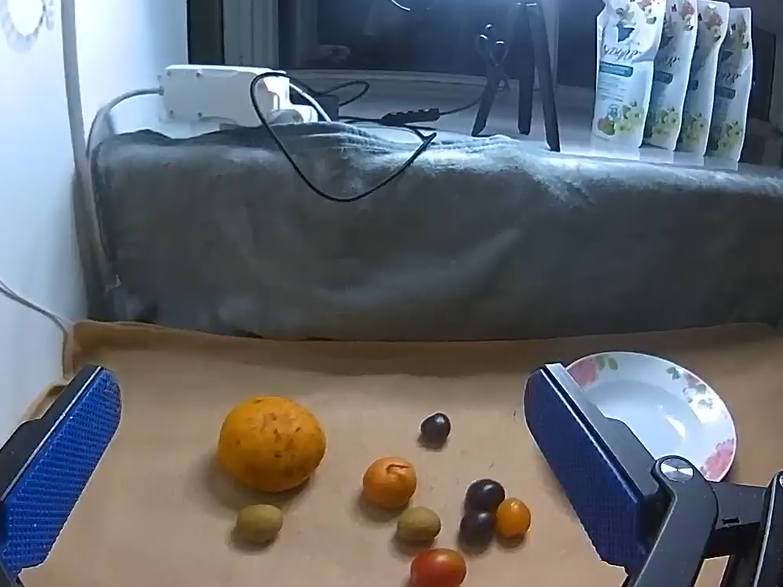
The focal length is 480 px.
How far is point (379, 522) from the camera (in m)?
0.28
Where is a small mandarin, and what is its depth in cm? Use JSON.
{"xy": [389, 482], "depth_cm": 28.3}
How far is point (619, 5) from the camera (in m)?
0.51
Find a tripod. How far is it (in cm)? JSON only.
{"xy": [527, 49], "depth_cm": 46.2}
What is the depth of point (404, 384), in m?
0.41
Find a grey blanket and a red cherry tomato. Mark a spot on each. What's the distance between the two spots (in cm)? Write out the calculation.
Grey blanket: pixel (451, 225), depth ≈ 40.0 cm
Red cherry tomato: pixel (437, 572), depth ≈ 21.8 cm
Gap across the image ≈ 20.3 cm
Depth gap = 40.0 − 21.8 = 18.2 cm
Distance = √(gap across the image² + depth gap²) = √(20.3² + 18.2²) = 27.3 cm
